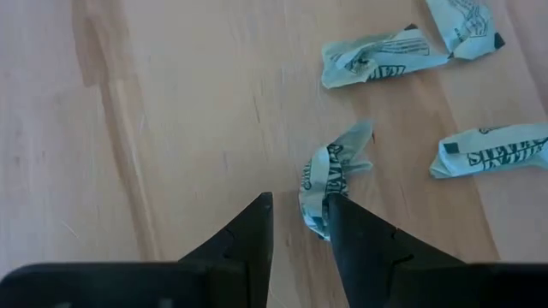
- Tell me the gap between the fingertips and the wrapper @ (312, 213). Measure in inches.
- About 0.2in.
